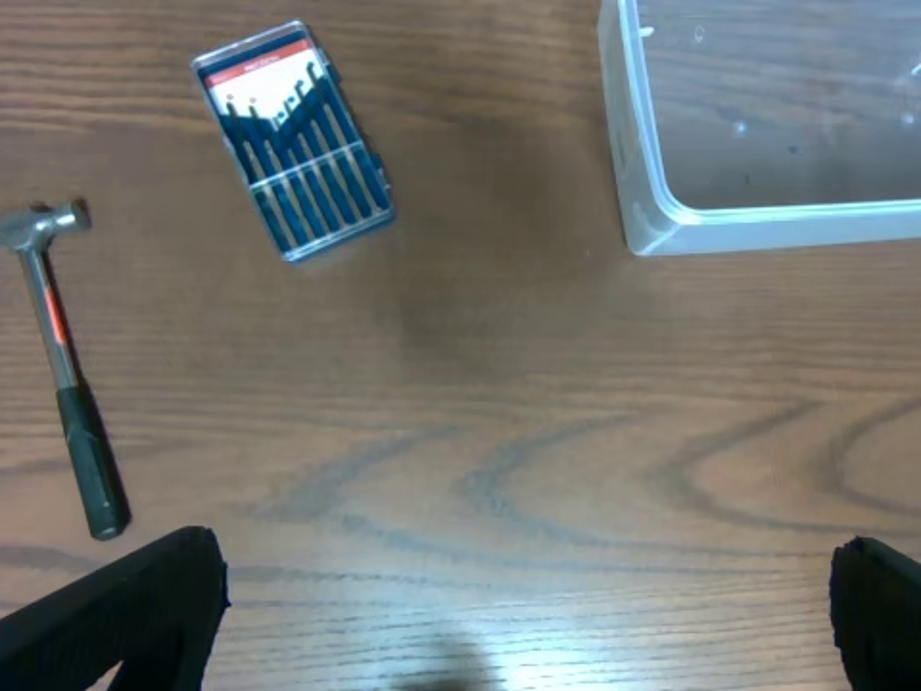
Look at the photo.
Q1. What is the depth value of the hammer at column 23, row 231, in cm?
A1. 33.7 cm

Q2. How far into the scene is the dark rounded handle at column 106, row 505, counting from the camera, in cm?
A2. 31.9 cm

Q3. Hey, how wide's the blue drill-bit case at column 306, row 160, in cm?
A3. 7.1 cm

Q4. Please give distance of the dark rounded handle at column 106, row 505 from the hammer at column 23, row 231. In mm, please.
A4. 158 mm

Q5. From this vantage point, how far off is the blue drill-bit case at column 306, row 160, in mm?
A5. 358 mm

